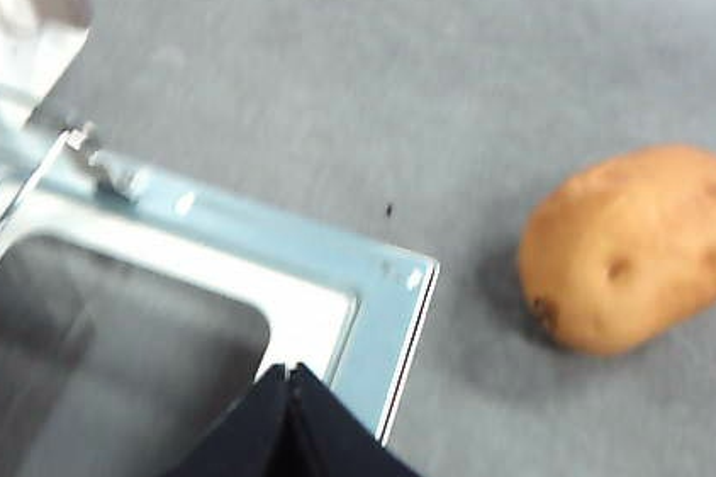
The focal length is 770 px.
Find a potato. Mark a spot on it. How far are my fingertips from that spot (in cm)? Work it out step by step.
Where the fingertips would meet: at (294, 418), depth ≈ 12.3 cm
Potato: at (650, 233), depth ≈ 24.8 cm
Forward = object depth − fingertip depth = 24.8 − 12.3 = 12.5 cm
Right of the fingertips ≈ 11.5 cm
Down from the fingertips ≈ -3.0 cm
Total distance = √(forward² + right² + down²) = √(12.5² + 11.5² + (-3.0)²) = 17.2 cm
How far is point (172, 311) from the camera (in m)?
0.281
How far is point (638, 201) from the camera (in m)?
0.254
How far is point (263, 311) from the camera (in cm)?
23.7
